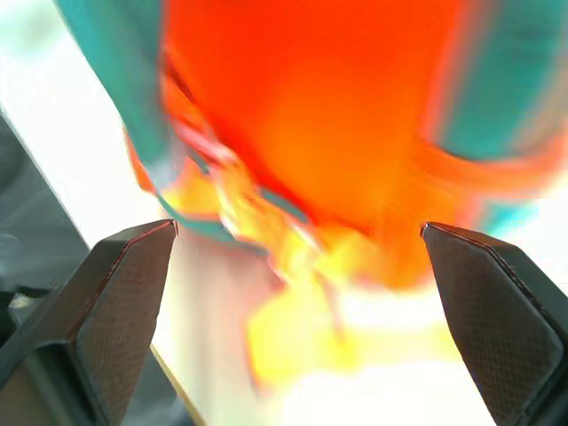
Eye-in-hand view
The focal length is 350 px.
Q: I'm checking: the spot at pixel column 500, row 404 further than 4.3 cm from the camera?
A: yep
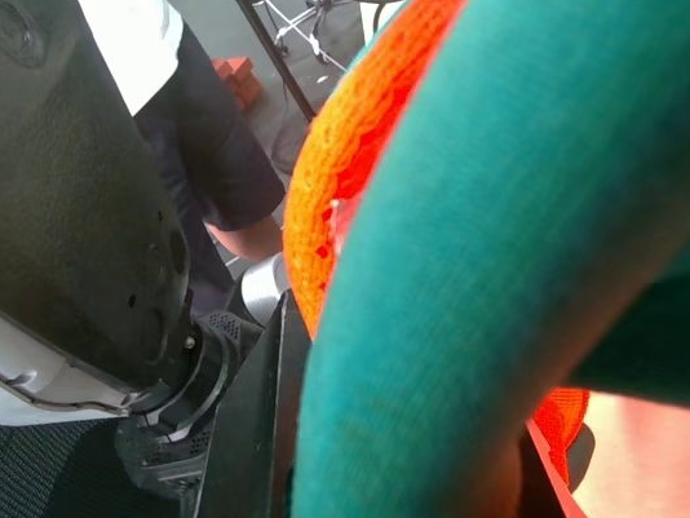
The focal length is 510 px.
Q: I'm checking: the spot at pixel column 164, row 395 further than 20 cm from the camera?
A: yep
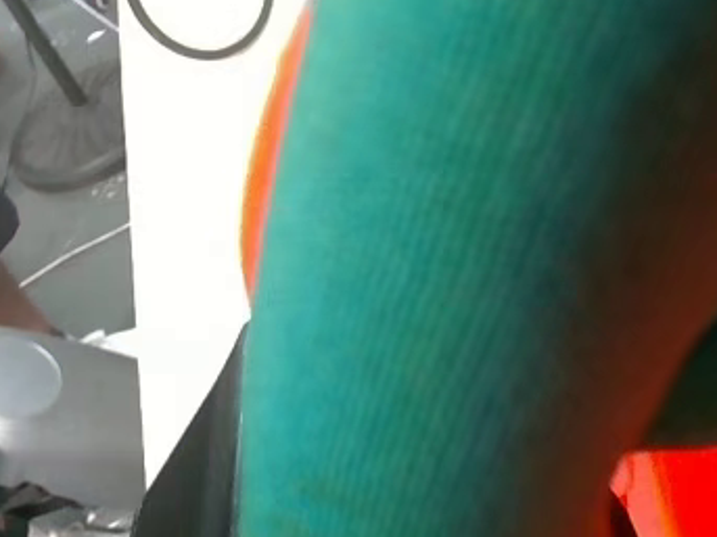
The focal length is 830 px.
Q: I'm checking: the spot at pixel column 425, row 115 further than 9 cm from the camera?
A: nope
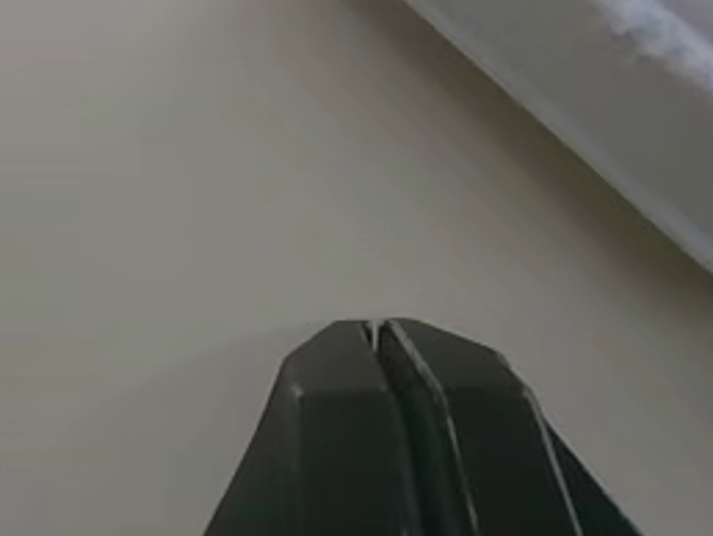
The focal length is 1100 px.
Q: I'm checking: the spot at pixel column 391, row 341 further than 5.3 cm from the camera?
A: yep
